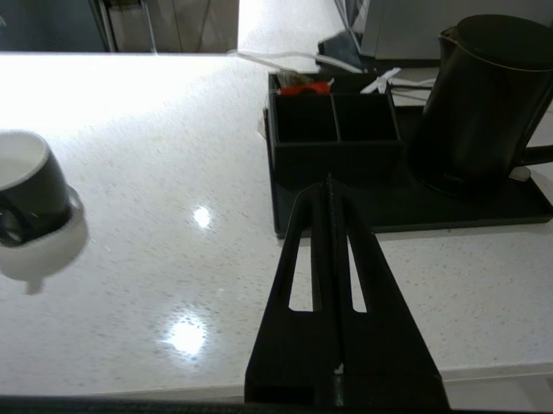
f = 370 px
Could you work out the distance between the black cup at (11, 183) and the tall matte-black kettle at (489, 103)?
48.5 cm

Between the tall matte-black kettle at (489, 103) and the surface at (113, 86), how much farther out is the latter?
23.8 cm

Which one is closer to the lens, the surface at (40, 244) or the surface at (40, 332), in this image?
the surface at (40, 332)

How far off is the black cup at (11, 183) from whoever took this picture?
36.2 cm

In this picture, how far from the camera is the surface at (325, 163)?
46.7 cm

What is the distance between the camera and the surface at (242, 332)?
36.1 cm

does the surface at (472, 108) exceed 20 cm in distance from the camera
yep

